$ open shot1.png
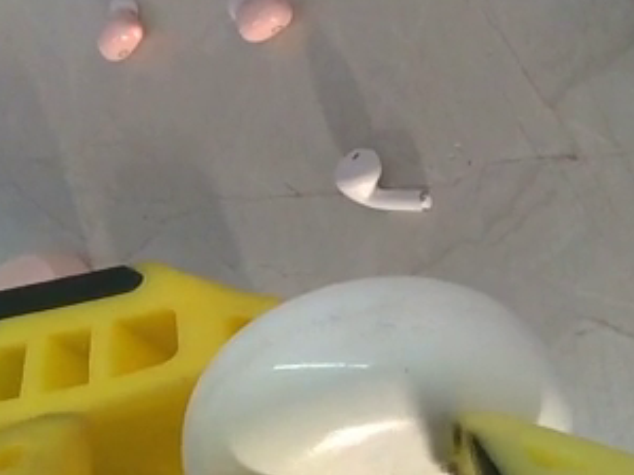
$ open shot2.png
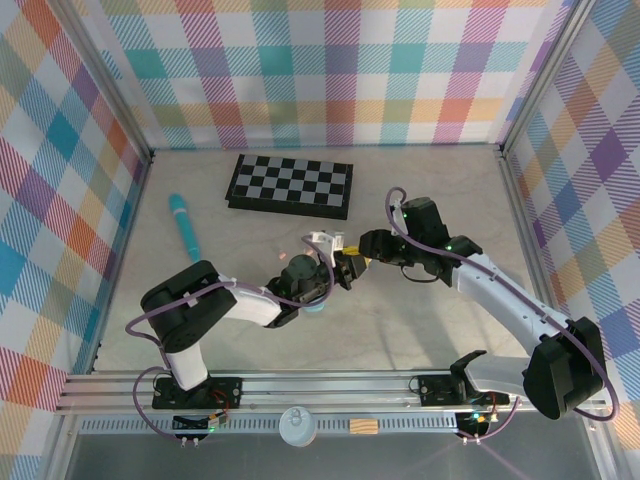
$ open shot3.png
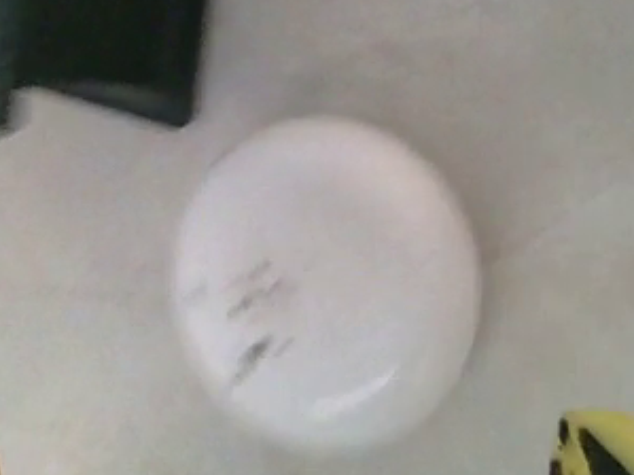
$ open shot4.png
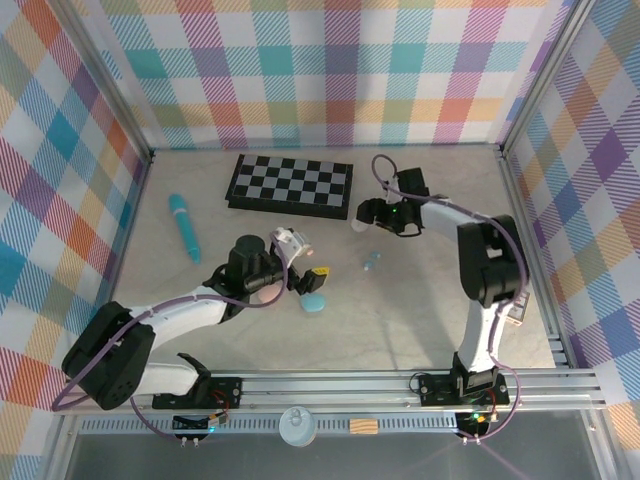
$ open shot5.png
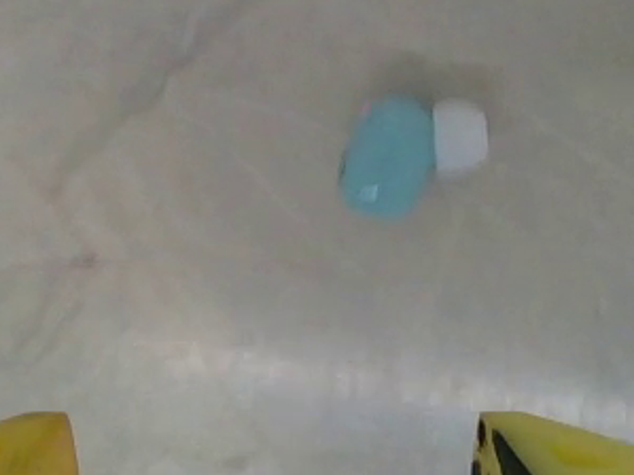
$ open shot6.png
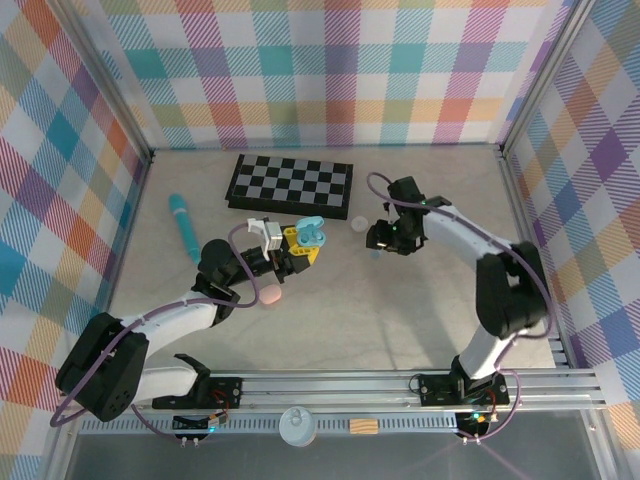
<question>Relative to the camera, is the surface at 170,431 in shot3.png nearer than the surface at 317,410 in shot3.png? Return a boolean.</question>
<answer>False</answer>
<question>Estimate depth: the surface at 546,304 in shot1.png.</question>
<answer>24.7 centimeters</answer>
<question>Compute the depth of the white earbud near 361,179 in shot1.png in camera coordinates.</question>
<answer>27.4 centimeters</answer>
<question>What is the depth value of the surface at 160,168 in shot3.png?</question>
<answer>16.0 centimeters</answer>
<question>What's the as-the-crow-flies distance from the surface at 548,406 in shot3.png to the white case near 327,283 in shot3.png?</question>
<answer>3.7 centimeters</answer>
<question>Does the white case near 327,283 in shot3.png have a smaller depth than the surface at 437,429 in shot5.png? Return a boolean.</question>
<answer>True</answer>
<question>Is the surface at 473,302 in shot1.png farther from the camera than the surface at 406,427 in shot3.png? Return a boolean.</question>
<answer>False</answer>
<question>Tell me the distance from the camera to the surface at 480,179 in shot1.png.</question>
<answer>25.6 centimeters</answer>
